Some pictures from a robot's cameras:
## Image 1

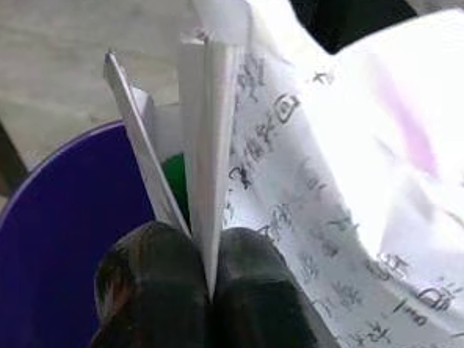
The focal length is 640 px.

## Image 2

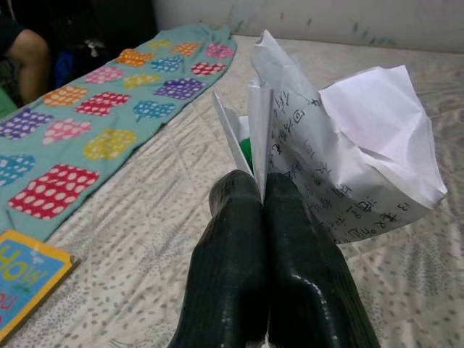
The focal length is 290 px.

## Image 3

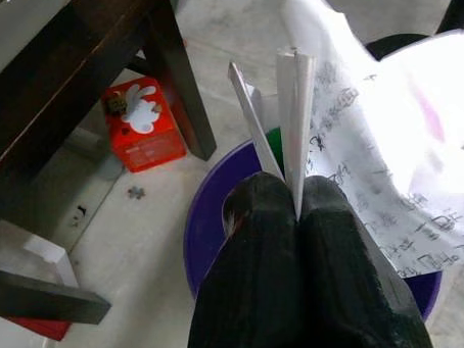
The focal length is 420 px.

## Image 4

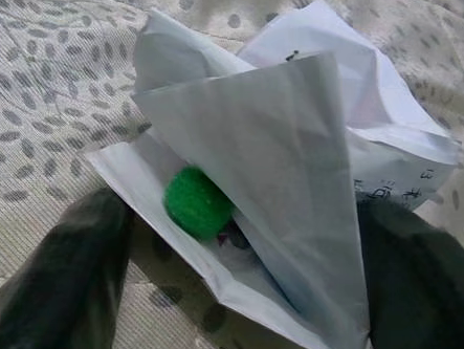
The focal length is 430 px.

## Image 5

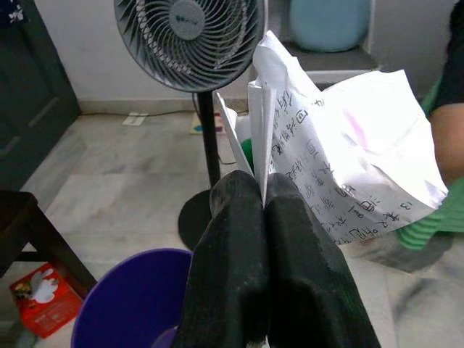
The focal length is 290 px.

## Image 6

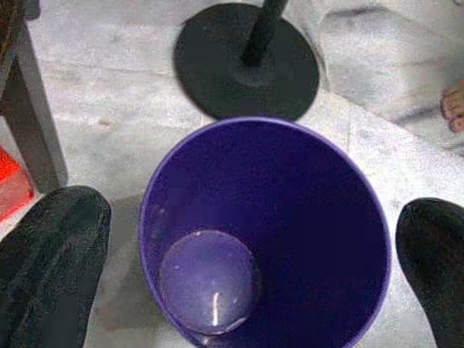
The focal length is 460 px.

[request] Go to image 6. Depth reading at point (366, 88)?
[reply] 96.2 cm.
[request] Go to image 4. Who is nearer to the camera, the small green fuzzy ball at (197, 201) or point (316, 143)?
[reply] Point (316, 143).
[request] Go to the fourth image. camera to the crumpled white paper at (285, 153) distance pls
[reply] 8.2 cm.
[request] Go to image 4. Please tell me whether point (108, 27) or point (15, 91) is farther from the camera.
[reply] Point (108, 27).
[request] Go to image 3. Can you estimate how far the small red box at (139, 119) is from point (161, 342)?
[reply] 38.1 cm.
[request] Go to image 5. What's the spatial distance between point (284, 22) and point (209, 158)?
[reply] 71.5 cm.
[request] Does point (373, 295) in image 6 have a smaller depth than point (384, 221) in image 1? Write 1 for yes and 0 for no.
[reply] 0
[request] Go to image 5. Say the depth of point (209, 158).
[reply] 82.1 cm.
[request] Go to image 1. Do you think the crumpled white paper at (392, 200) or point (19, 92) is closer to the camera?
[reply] The crumpled white paper at (392, 200).
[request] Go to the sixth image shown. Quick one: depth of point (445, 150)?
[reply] 96.0 cm.
